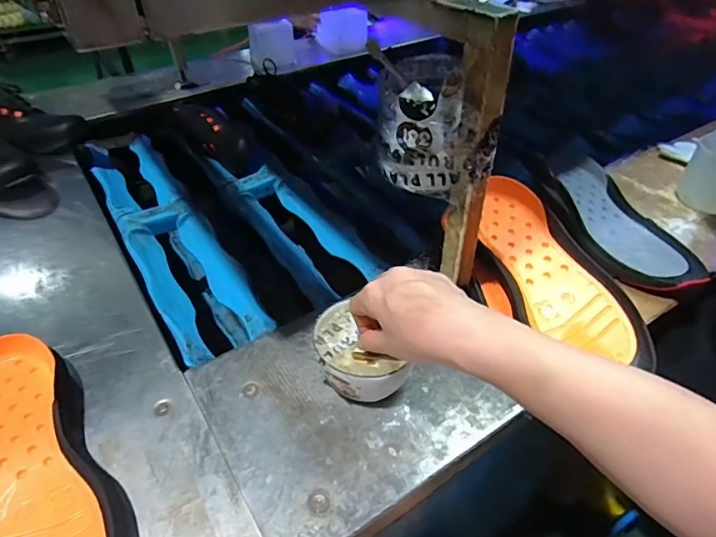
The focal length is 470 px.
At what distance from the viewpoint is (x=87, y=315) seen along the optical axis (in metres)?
0.576

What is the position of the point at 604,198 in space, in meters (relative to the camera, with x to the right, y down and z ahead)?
(0.365, -0.103, 0.711)

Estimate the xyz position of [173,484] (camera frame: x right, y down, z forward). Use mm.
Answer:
(-166, 194, 417)

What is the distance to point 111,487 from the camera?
40.4 centimetres

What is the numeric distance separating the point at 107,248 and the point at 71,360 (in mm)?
210

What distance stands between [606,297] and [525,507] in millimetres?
464

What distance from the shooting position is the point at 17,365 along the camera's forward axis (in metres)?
0.478

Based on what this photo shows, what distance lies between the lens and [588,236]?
64.6cm

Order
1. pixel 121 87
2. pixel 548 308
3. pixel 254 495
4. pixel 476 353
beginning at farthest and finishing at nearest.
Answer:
pixel 121 87 > pixel 548 308 > pixel 254 495 > pixel 476 353

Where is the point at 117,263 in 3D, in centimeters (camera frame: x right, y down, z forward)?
(-34.0, -0.7, 65.0)

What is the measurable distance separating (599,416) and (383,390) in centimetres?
23.1

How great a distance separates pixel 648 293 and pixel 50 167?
103.7 centimetres

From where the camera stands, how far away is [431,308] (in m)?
0.343

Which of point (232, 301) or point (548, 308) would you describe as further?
point (232, 301)

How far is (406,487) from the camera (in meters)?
0.417

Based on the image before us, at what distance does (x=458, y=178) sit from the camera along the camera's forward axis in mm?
444

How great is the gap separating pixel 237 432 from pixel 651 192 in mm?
744

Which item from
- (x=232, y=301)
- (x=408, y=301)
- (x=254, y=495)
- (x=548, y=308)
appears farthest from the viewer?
(x=232, y=301)

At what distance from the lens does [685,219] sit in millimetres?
719

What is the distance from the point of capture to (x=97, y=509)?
0.376 metres

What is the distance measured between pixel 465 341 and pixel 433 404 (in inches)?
7.00

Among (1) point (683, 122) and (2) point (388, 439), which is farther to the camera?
(1) point (683, 122)
